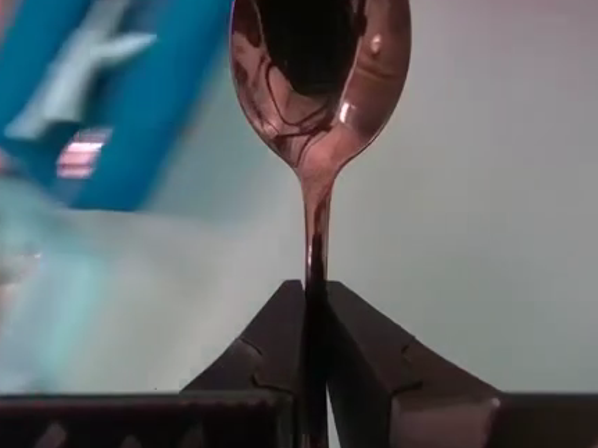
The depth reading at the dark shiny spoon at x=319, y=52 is 88 mm.
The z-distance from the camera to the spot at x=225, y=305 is 278 mm.
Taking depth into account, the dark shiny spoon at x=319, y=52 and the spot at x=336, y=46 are 3 mm apart.
